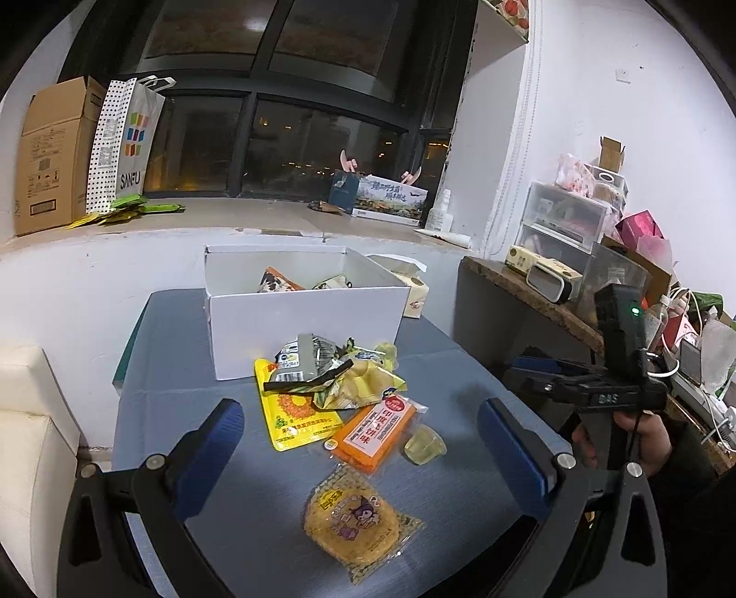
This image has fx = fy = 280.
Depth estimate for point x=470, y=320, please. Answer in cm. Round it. 104 cm
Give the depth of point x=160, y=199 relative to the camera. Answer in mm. 731 mm
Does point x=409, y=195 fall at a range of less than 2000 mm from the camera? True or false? True
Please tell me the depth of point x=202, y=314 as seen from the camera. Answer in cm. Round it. 44 cm
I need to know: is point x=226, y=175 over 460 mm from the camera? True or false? True
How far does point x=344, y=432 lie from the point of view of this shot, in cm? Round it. 29 cm
